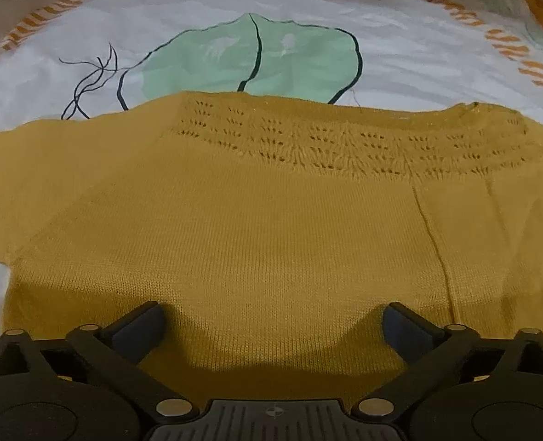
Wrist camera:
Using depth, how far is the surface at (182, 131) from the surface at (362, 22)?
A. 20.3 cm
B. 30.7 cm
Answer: B.
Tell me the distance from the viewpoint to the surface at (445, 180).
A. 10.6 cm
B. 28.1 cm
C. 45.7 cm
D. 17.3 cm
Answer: D.
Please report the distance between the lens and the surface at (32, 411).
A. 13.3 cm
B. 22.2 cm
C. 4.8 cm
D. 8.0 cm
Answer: C.
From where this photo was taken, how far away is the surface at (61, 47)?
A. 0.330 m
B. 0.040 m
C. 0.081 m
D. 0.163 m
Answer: A.
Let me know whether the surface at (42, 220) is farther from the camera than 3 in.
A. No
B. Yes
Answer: B.
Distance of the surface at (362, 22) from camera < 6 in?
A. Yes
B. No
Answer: B.
